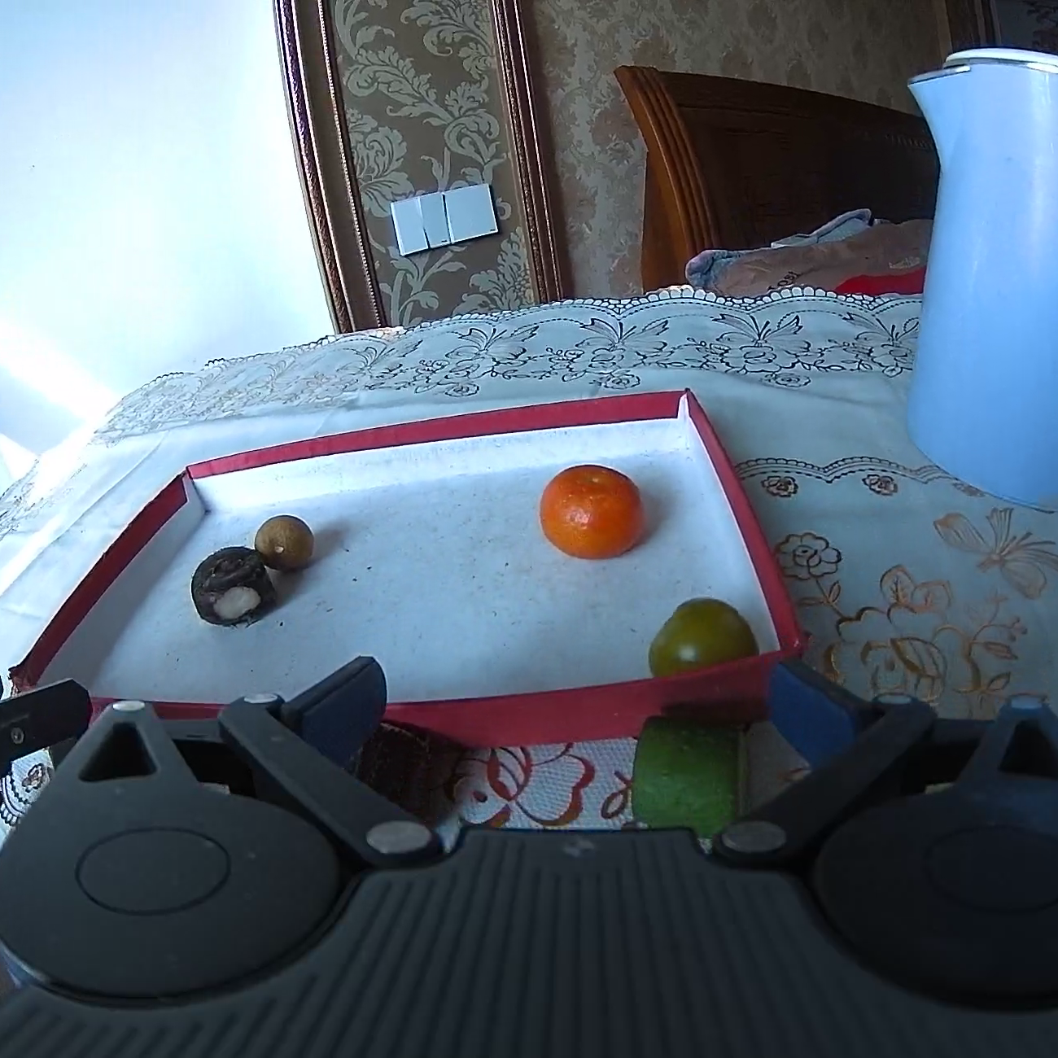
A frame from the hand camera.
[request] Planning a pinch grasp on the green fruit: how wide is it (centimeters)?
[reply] The breadth of the green fruit is about 3.1 cm.
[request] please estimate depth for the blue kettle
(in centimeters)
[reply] The blue kettle lies at roughly 21.5 cm from the camera.
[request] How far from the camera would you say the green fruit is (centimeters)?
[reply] The depth of the green fruit is 17.7 cm.
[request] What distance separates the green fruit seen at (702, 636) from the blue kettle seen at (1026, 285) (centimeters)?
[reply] distance from the green fruit to the blue kettle is roughly 23.3 cm
